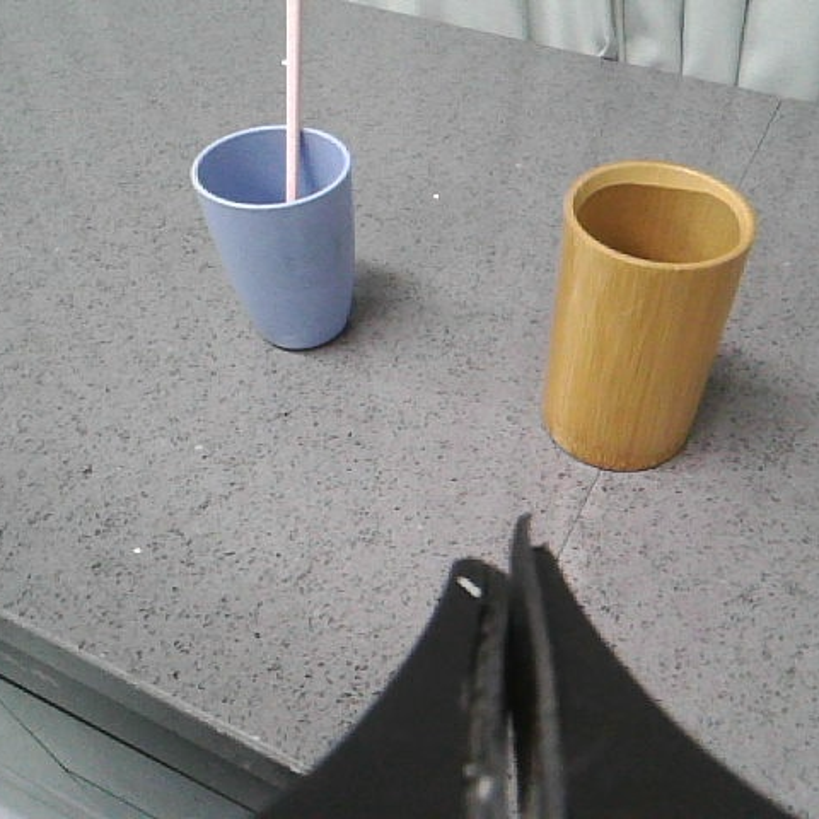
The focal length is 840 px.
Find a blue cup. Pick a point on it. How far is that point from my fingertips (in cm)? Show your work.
Where the fingertips would meet: at (511, 620), depth ~ 11.7 cm
Blue cup: at (287, 251), depth ~ 42.1 cm
Ahead = object depth - fingertip depth = 42.1 - 11.7 = 30.4 cm
Right of the fingertips ~ -10.4 cm
Down from the fingertips ~ -10.1 cm
Straight-line distance = sqrt(ahead**2 + right**2 + down**2) = sqrt(30.4**2 + (-10.4)**2 + (-10.1)**2) = 33.7 cm
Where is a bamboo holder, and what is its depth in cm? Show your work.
Position in the image: (659, 234)
Opposite edges: (580, 459), (677, 165)
Span in pixels = sqrt((677 - 580)**2 + (459 - 165)**2) = 310 px
Actual span ~ 14.8 cm
Distance from the camera = focal length * actual span / span in pixels = 840 * 14.8 / 310 = 40.1 cm
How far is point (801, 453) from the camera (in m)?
0.44
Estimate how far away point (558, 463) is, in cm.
43.1
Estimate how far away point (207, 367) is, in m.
0.47
